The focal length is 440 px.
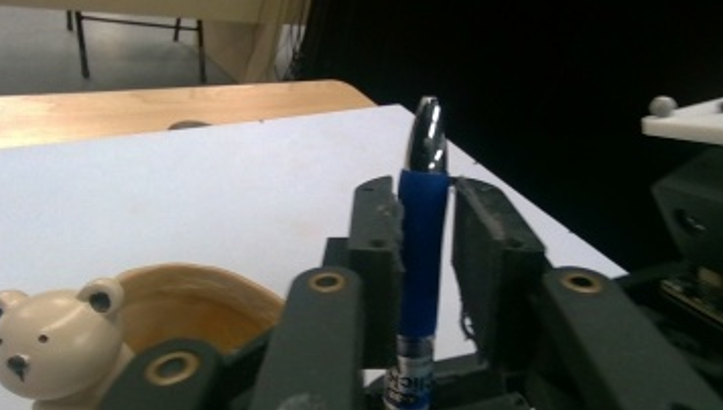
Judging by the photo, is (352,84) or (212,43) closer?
(352,84)

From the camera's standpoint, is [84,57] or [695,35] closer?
[695,35]

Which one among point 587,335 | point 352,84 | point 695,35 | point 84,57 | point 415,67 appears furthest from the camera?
point 84,57

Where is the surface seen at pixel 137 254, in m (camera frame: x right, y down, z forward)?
(-0.127, 0.028, 0.254)

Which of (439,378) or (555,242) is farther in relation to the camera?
(555,242)

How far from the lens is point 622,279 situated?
0.14 m

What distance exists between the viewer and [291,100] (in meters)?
0.51

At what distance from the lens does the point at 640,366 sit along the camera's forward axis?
5.1 cm

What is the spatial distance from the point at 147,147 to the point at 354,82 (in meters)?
1.17

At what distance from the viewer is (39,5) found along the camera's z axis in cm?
125.8

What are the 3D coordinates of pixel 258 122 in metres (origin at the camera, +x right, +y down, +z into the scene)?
(-0.093, -0.075, 0.409)

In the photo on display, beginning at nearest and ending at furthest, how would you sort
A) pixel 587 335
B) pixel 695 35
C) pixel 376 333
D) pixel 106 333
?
pixel 587 335, pixel 376 333, pixel 106 333, pixel 695 35

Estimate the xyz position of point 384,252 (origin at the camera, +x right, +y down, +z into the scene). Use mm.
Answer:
(4, 8, 76)

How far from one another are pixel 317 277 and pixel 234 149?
1.028ft

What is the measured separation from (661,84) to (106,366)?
103.8 centimetres

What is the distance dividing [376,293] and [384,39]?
1340 mm

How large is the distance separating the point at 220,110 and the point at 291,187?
0.15 meters

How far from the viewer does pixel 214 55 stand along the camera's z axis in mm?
1977

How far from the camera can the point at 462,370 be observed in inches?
4.73

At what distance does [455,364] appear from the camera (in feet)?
0.41

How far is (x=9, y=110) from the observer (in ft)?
1.14

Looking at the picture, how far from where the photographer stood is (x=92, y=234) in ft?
0.84

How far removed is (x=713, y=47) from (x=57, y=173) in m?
1.02
